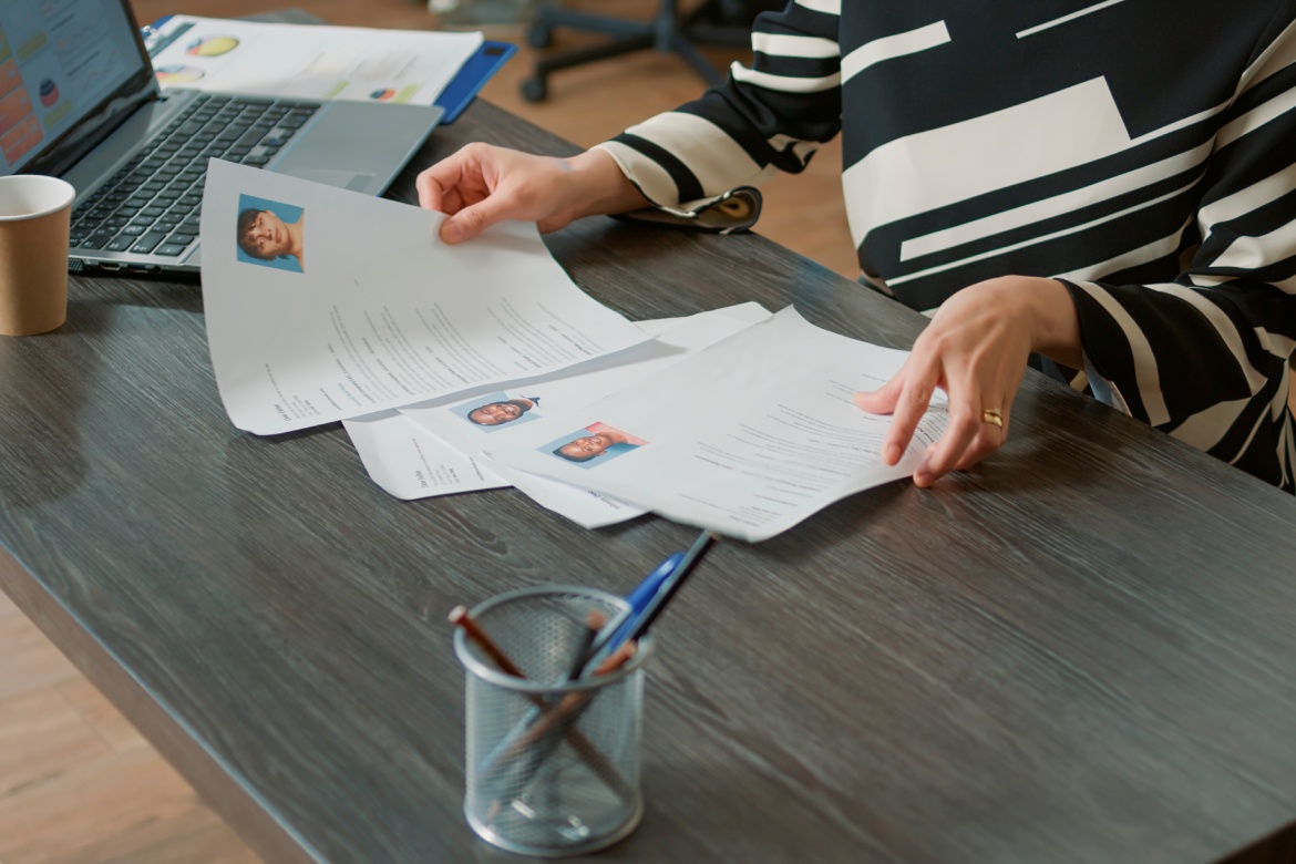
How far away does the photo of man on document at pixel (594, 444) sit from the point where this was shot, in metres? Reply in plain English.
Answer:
About 1.26 metres.
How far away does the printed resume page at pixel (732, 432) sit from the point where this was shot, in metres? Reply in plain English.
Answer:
About 1.27 metres.
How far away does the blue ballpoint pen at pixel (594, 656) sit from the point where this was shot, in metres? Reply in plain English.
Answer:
About 1.01 metres.
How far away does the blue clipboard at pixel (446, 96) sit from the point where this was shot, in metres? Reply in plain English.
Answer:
About 1.76 metres.
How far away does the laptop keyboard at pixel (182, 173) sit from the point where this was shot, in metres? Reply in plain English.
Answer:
About 1.55 metres.
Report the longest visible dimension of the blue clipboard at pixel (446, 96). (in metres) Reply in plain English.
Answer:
It's 0.32 metres long.
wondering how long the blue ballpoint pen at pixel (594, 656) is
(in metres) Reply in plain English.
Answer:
Somewhere around 0.16 metres.
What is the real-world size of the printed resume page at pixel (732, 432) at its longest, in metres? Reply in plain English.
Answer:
I'd put the printed resume page at pixel (732, 432) at 0.29 metres.
